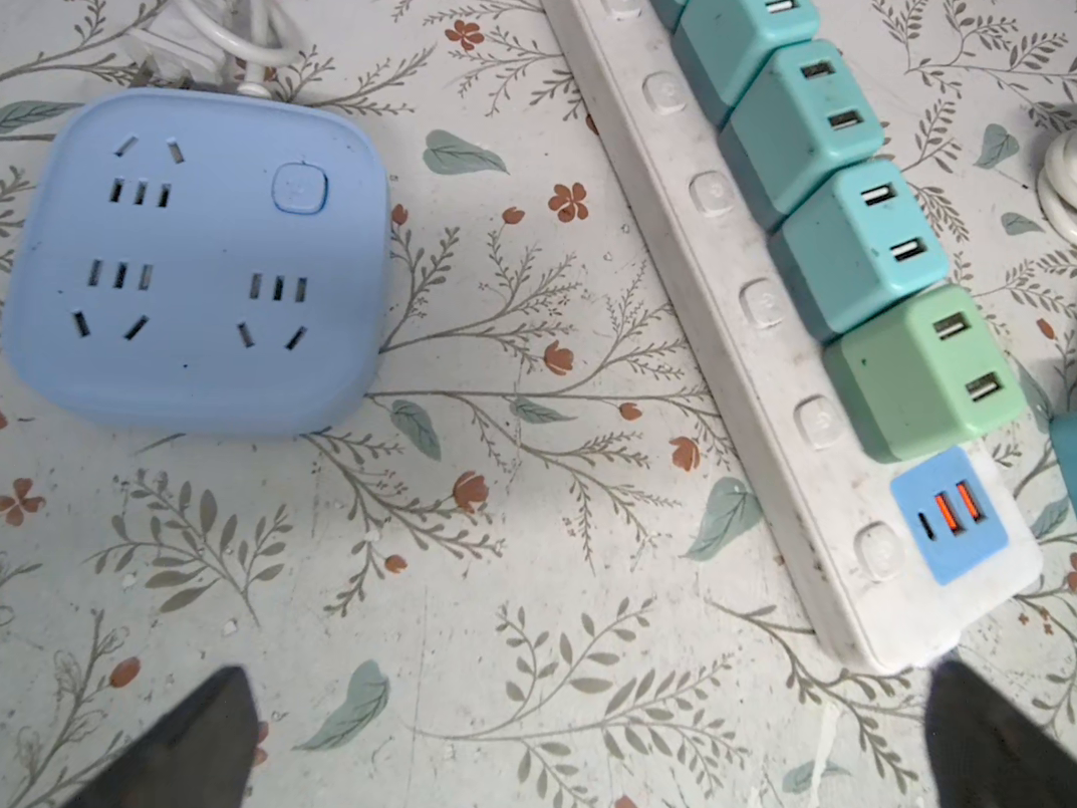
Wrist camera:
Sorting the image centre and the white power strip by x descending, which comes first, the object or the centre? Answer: the object
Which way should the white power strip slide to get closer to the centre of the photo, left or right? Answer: left
